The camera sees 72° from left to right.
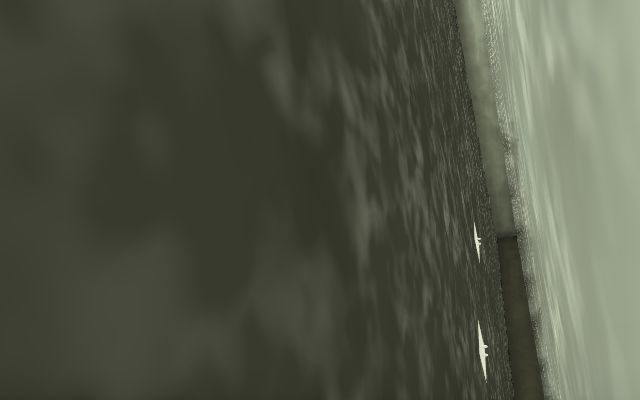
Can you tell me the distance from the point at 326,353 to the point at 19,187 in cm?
14.4

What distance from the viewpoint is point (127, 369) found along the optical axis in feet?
0.320

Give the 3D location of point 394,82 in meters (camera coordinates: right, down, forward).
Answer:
(0.071, -0.112, 0.424)

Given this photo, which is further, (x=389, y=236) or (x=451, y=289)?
(x=451, y=289)

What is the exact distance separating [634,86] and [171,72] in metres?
0.109

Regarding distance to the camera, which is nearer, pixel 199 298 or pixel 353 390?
pixel 199 298

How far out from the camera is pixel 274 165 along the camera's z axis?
6.89 inches

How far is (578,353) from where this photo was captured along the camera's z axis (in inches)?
7.59

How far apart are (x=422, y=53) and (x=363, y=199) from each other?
1.471 ft

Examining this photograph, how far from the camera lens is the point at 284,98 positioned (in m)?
0.193

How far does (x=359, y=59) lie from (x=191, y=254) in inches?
9.28

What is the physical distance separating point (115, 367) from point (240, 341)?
0.155 feet

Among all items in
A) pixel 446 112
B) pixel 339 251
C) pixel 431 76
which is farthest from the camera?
pixel 446 112

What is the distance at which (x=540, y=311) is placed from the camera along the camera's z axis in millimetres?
582

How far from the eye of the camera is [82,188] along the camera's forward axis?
0.094 m

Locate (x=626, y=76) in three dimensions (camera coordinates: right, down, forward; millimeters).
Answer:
(45, -18, 65)

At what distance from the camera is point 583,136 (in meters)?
0.104

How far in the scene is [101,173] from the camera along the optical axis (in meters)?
0.099

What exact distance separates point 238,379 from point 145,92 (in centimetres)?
8.6

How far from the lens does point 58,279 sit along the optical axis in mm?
86

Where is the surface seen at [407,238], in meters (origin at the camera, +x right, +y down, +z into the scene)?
(0.074, 0.033, 0.376)

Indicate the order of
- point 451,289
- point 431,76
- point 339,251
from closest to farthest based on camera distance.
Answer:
point 339,251 < point 451,289 < point 431,76

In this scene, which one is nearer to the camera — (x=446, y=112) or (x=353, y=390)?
(x=353, y=390)
